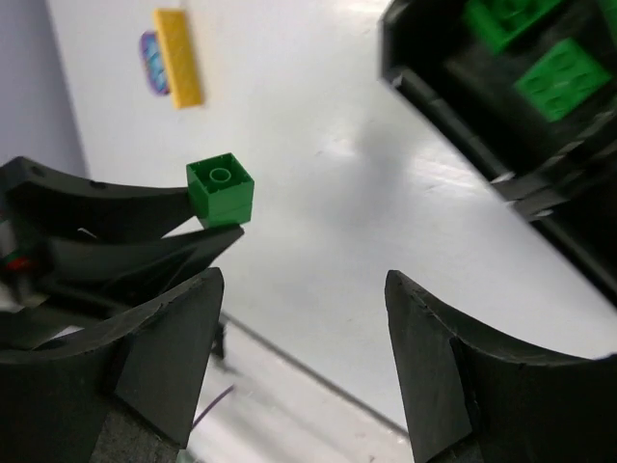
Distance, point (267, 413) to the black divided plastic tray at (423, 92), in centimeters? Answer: approximately 54.6 centimeters
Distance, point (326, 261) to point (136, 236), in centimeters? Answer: approximately 19.5 centimeters
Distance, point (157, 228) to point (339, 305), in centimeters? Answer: approximately 21.5 centimeters
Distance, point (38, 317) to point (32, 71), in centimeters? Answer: approximately 60.6 centimeters
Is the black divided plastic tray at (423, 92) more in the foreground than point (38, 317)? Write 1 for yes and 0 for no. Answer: 0
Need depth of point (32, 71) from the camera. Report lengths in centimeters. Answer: approximately 59.3 centimeters
